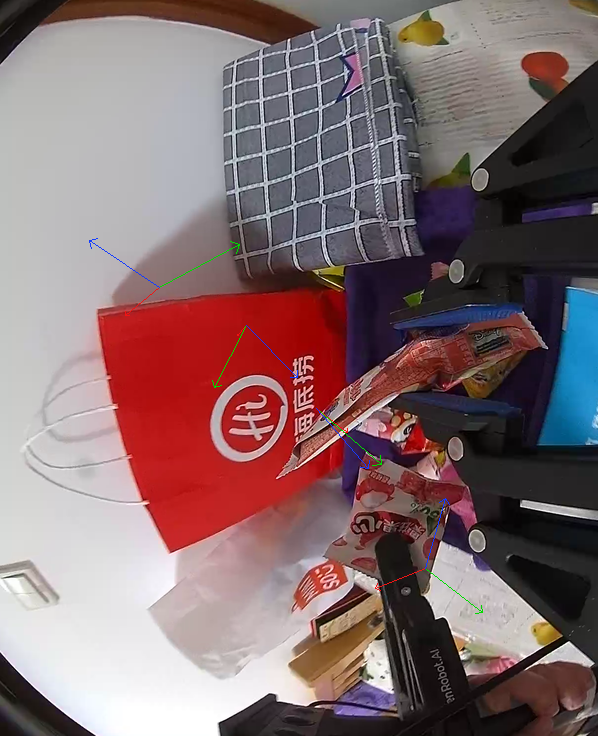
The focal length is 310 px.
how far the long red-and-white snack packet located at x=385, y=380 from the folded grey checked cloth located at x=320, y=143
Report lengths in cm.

28.8 centimeters

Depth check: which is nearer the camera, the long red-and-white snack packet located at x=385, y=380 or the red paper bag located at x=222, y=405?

the long red-and-white snack packet

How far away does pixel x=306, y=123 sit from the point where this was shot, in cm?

27.0 centimeters

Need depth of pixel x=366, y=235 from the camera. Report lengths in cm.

25.2 centimeters

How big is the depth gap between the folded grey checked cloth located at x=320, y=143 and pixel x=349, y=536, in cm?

10.2 centimeters

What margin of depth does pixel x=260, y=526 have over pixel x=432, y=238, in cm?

11.5 centimeters

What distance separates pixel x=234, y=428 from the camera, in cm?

27.0 centimeters

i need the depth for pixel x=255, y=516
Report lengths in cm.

36.9 centimeters

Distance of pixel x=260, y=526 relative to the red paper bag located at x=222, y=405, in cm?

19.6 centimeters

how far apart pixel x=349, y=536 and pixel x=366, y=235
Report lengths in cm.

24.0 centimeters

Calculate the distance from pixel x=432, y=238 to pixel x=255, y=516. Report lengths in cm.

38.5 centimeters

